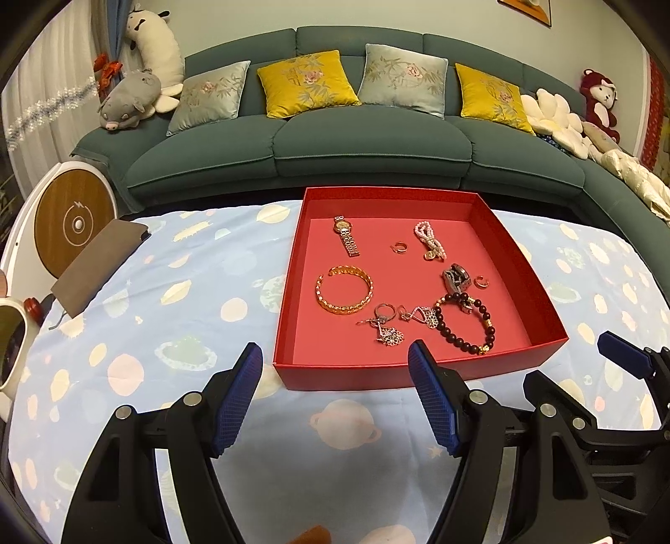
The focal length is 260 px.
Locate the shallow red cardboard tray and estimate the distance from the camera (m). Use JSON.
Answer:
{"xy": [377, 377], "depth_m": 0.168}

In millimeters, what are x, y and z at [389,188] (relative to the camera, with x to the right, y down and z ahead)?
(68, -119, 314)

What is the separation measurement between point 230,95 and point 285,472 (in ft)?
4.424

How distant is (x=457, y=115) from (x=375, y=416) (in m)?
1.369

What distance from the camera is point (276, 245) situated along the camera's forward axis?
0.315 meters

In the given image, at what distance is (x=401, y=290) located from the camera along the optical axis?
0.260 meters

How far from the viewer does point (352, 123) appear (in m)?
0.793

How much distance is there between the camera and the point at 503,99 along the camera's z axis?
2.794 ft

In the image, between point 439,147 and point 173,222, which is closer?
point 173,222

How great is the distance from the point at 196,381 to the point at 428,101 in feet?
4.232

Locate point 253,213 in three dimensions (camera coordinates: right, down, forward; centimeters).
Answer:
(-12.3, -10.1, 36.4)

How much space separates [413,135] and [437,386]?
89.4cm

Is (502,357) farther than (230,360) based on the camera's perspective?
No

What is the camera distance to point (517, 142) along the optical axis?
759 mm

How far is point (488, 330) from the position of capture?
0.704 feet

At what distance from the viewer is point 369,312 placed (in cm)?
24.2

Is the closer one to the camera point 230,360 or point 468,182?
point 230,360

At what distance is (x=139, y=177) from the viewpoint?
78.7cm
